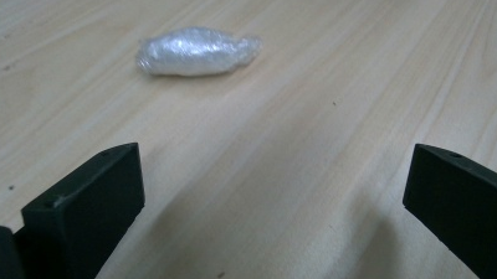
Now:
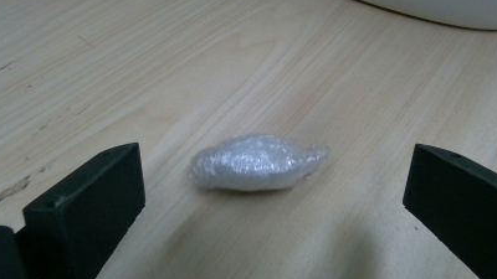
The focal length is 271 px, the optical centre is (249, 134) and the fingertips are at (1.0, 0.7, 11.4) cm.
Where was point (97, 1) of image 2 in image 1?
out of view
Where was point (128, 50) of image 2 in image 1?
out of view
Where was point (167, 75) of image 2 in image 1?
out of view
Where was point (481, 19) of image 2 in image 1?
out of view
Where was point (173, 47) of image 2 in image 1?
out of view
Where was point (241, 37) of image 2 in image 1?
out of view
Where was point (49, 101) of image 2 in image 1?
[12, 15]
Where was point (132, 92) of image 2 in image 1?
[91, 7]
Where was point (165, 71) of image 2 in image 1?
out of view
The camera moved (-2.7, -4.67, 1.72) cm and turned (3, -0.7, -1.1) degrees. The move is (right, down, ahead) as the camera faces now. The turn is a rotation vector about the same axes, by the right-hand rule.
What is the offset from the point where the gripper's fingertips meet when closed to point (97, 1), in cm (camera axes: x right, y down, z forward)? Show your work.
Same point in image 1: out of view, so can't triangulate
Depth by eye ≈ 19.6 cm
Right of the camera ≈ -11.2 cm
Down from the camera ≈ -9.7 cm
Offset = (right, down, depth) - fingertips = (-11.2, -9.7, 19.6) - (1.0, 0.7, 11.4) = (-12.2, -10.4, 8.2) cm
Between the fingers? no
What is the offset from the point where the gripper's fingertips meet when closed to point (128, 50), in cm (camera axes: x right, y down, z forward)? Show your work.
Same point in image 1: out of view, so can't triangulate
Depth by eye ≈ 16.8 cm
Right of the camera = (x - centre x) * depth / focal length = (128 - 249) * 16.8 / 271 = -7.5 cm
Down from the camera = (y - centre y) * depth / focal length = (50 - 134) * 16.8 / 271 = -5.2 cm
Offset = (right, down, depth) - fingertips = (-7.5, -5.2, 16.8) - (1.0, 0.7, 11.4) = (-8.5, -5.9, 5.4) cm
Between the fingers? no
